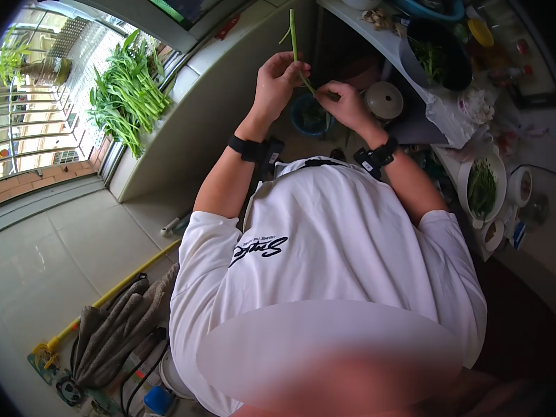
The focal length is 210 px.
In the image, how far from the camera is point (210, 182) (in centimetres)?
35.0

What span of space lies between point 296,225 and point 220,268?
114 mm

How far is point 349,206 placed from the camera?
29.0 centimetres

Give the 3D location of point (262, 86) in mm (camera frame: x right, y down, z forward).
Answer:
(-24, -201, 310)

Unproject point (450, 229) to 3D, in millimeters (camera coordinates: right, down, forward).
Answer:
(288, 34, 267)

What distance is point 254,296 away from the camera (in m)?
0.209

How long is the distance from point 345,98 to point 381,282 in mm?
318

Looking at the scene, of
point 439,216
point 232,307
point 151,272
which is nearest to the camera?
point 232,307

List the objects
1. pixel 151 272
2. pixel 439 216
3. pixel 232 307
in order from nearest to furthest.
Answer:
pixel 232 307
pixel 439 216
pixel 151 272

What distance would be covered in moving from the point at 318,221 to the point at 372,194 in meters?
0.116

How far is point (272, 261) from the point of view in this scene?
0.230 metres

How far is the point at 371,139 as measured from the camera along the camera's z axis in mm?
354

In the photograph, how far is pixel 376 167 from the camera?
392 mm

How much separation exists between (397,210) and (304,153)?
107.9cm

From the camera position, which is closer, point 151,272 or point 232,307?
point 232,307

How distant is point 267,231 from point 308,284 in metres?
0.091

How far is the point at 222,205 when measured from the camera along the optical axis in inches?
13.87

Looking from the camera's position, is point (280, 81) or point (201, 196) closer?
point (280, 81)

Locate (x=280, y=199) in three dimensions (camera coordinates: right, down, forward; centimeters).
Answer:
(0.3, -1.3, 33.4)

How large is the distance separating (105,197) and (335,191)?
2.324 feet

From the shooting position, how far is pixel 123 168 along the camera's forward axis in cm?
54.2

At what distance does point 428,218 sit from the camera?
11.97 inches
